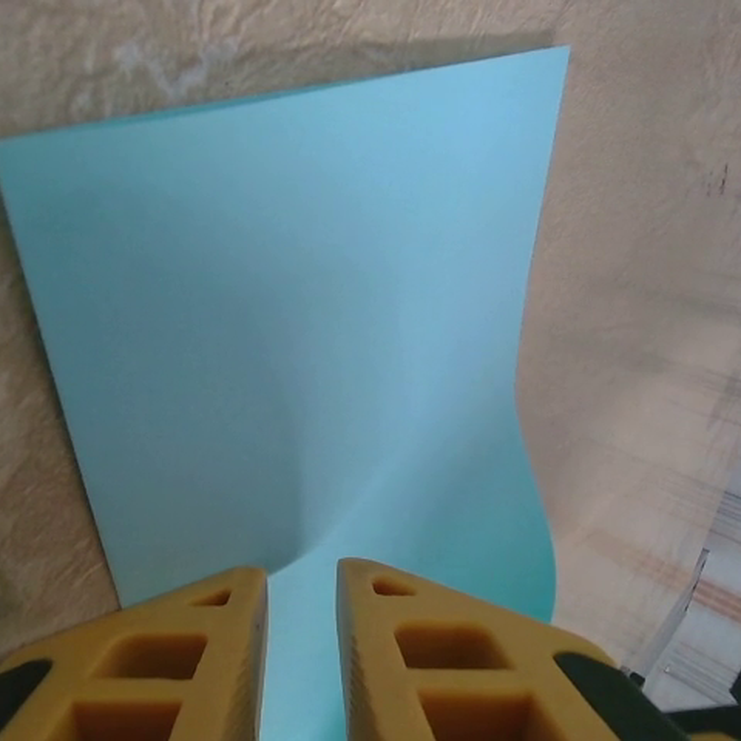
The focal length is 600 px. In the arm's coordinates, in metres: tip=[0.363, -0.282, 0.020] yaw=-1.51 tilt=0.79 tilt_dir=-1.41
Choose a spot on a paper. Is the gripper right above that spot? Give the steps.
Paper: at (277, 284)
Spot straight below the gripper: (281, 576)
Error right in the image ≈ -0.002 m
Error up in the image ≈ 0.048 m
Image right, in the arm's axes = (cos(yaw), sin(yaw)) = (cos(-1.51), sin(-1.51)) = (0.061, -0.998)
Image up, in the arm's axes = (-sin(yaw), cos(yaw)) = (0.998, 0.061)
Move = error right × image right + error up × image up = -0.002 × (0.061, -0.998) + 0.048 × (0.998, 0.061) = (0.048, 0.005) m
Goal = tip + move = (0.363, -0.282) + (0.048, 0.005) = (0.411, -0.277) m
Distance to move = √(0.048² + 0.005²) = 0.048 m
Lined up (within 0.02 m)? 0.048 ≥ 0.02, so no
